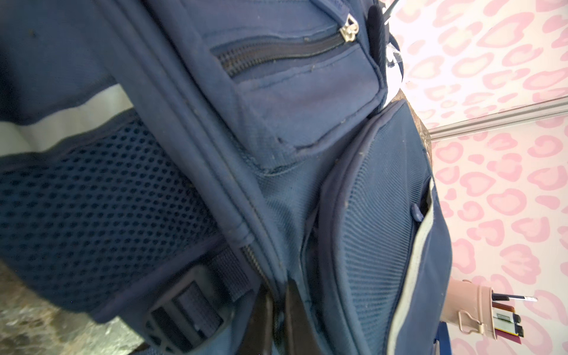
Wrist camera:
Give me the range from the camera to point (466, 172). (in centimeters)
64.0
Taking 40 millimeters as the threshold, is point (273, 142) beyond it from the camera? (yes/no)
Yes.
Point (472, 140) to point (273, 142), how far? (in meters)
0.867
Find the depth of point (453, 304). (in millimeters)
428
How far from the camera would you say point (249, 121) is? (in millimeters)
72
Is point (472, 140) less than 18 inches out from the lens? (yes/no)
No.
